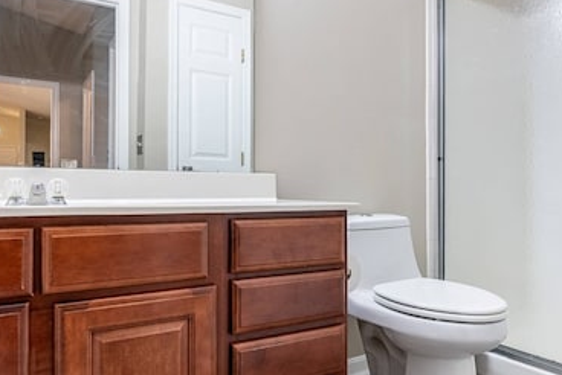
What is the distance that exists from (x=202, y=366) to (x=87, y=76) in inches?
37.2

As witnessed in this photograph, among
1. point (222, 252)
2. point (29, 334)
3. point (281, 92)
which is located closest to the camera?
point (29, 334)

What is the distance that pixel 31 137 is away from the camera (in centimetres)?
144

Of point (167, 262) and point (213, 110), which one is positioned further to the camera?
point (213, 110)

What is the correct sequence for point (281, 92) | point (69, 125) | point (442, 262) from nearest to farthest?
point (69, 125)
point (281, 92)
point (442, 262)

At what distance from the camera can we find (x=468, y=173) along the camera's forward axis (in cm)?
223

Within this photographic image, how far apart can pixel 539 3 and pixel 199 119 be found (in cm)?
156

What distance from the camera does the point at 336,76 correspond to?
203cm

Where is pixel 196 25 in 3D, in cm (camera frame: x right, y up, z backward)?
(-29, 57, -171)

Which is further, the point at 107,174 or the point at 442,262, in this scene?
the point at 442,262

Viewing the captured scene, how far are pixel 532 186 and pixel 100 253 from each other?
179cm

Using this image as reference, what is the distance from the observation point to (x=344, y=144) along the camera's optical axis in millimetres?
2033

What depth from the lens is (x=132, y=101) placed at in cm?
159

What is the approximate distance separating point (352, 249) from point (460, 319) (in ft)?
1.75

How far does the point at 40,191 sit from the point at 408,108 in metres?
1.59

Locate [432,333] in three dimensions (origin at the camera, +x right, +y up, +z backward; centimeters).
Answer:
(46, -44, -139)

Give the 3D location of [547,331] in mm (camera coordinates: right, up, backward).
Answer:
(1138, -615, -1919)

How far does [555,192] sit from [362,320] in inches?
39.8

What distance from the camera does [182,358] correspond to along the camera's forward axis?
1147mm

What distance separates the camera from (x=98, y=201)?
57.7 inches

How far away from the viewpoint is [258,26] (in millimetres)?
1842

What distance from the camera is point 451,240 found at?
2.28m
